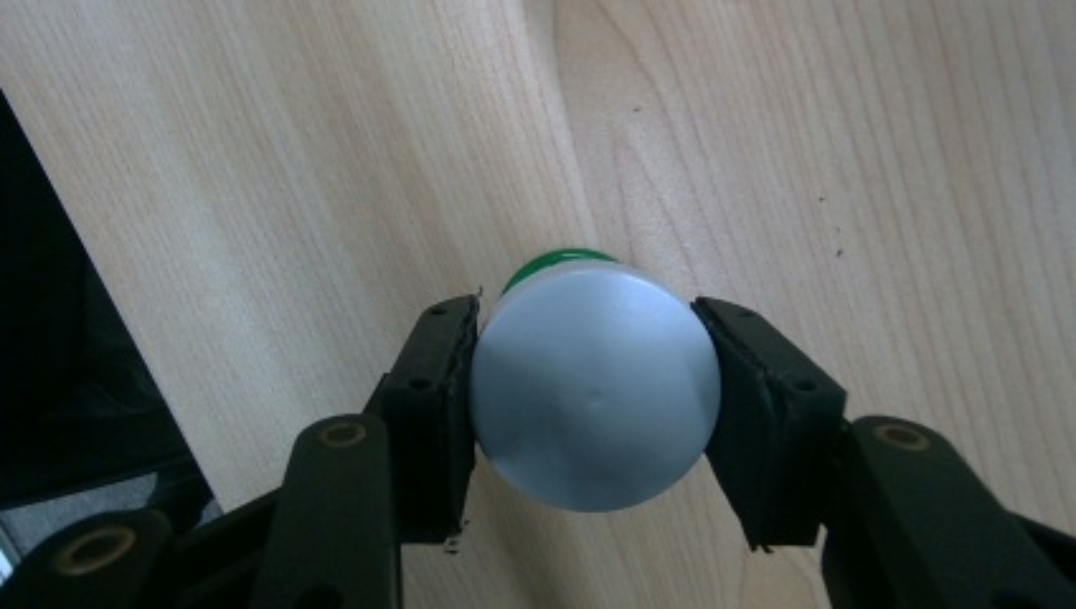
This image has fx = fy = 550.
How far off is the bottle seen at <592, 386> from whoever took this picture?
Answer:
Its depth is about 8.3 cm.
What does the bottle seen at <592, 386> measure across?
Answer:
About 3.8 cm across.
